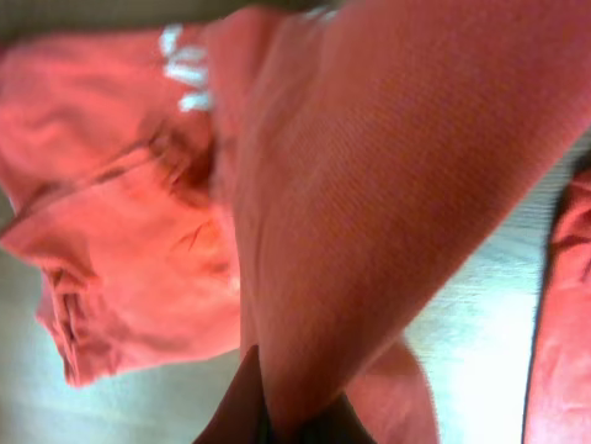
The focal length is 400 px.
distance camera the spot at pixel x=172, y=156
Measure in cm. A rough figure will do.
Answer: approximately 25cm
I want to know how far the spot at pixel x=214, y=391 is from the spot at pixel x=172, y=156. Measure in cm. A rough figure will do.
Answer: approximately 20cm
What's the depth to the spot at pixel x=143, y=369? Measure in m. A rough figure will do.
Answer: approximately 0.33m
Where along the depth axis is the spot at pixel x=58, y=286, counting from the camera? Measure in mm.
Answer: approximately 297mm
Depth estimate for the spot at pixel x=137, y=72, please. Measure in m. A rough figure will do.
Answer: approximately 0.25m
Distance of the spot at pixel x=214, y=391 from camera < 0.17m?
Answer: nope
